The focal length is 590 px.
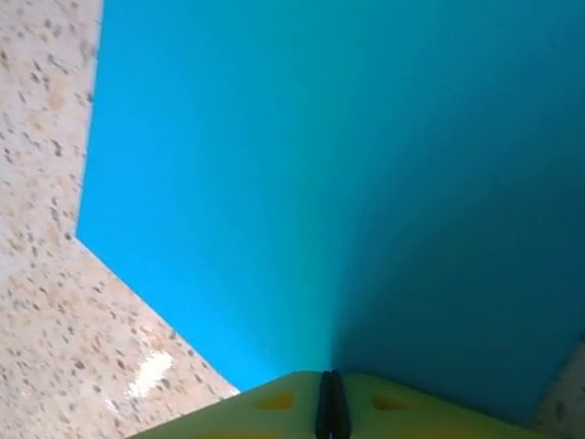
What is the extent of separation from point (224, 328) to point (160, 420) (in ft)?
0.140

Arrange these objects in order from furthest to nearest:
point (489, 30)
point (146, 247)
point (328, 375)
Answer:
point (146, 247)
point (328, 375)
point (489, 30)

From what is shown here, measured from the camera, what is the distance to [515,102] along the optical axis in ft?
0.206

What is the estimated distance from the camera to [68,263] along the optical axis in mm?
145

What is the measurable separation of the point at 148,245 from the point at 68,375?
0.066m

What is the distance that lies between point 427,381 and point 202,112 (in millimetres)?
54

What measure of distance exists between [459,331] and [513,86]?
0.033 m

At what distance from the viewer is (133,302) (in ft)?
0.432

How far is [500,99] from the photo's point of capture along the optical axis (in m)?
0.064

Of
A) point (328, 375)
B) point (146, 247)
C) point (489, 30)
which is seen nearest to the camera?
point (489, 30)

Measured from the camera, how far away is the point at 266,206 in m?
0.093

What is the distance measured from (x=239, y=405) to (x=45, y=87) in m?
0.086

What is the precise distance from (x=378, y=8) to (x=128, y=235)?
7.5cm

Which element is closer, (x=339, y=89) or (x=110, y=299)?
(x=339, y=89)

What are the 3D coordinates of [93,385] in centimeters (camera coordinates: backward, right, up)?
(-15.6, -5.1, -4.2)

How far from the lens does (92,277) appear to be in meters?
0.140

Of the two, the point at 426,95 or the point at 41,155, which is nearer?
the point at 426,95

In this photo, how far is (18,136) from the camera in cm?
14.2

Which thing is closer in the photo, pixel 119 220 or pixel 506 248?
pixel 506 248

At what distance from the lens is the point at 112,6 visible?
10.5 cm

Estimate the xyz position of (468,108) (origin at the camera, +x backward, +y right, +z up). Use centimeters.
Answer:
(-6.6, 2.0, 1.3)

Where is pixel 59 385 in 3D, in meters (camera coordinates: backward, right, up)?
(-0.170, -0.065, -0.046)

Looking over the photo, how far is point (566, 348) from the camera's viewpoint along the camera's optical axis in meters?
0.070
